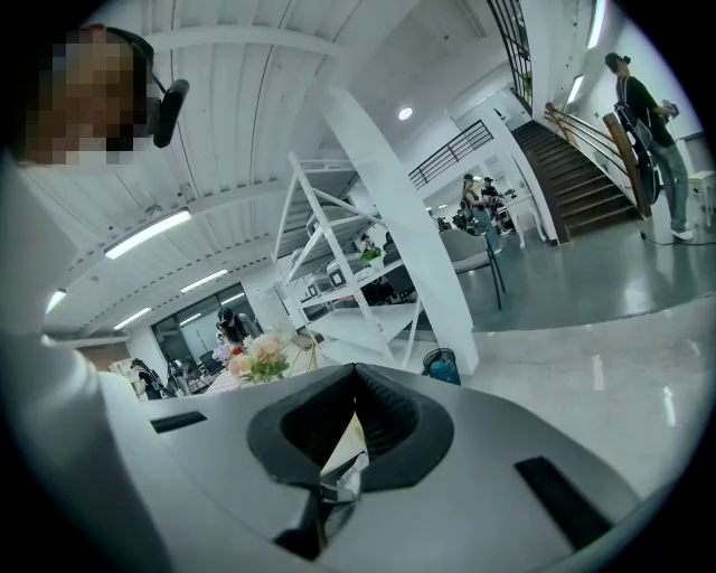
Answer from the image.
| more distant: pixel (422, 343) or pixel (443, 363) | pixel (422, 343) |
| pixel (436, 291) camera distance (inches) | 43.2 |
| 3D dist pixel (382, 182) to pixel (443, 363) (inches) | 52.9 |
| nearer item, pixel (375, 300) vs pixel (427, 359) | pixel (427, 359) |
